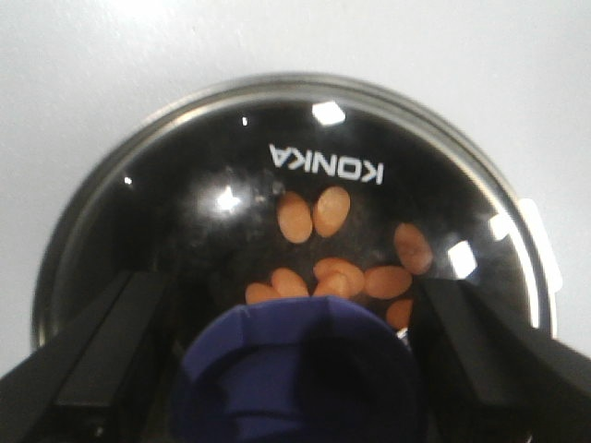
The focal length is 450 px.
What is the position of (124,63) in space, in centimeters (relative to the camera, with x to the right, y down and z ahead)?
(-8.8, -7.0, 23.2)

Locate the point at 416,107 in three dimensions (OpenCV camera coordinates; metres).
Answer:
(0.060, -0.047, 0.230)

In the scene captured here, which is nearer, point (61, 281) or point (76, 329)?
point (76, 329)

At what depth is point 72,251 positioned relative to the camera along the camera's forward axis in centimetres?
15.2

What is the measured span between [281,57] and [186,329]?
5.78 inches

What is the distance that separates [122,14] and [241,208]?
114 mm

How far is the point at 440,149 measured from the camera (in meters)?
0.207

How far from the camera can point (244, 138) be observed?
0.662ft

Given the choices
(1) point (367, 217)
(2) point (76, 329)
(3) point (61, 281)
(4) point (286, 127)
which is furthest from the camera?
(1) point (367, 217)

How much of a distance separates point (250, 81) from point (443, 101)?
11.7 centimetres

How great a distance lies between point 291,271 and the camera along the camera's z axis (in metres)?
0.229

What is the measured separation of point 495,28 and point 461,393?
0.202 metres

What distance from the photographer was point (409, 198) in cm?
22.0

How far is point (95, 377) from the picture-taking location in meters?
0.076

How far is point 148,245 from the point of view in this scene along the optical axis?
0.216 meters

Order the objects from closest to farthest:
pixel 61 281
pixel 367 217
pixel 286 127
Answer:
pixel 61 281
pixel 286 127
pixel 367 217

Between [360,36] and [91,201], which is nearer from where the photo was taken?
[91,201]

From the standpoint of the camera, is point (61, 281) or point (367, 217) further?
point (367, 217)

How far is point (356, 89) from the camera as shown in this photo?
20.3 centimetres

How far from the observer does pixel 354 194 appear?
0.732 ft

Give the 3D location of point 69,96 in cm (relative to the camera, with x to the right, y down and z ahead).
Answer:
(-11.6, -5.3, 23.3)

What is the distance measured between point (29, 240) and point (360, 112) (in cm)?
18.2

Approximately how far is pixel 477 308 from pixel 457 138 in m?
0.133
